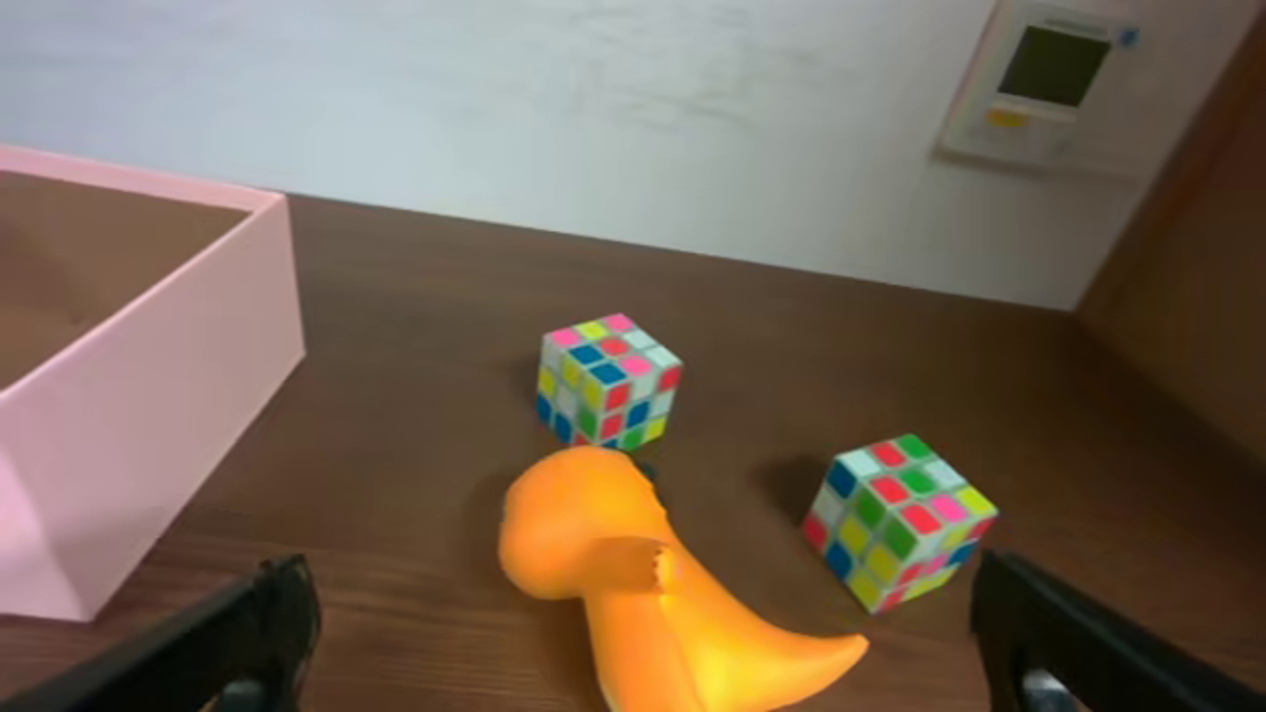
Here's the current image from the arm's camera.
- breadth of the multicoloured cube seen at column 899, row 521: 8 centimetres
